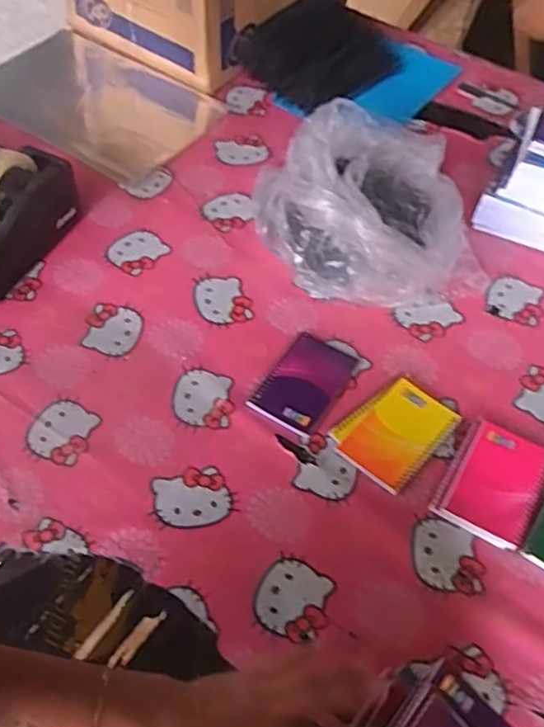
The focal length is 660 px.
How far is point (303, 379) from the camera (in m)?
0.772
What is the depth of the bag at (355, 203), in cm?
83.2
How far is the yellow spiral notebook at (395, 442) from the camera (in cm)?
72.9
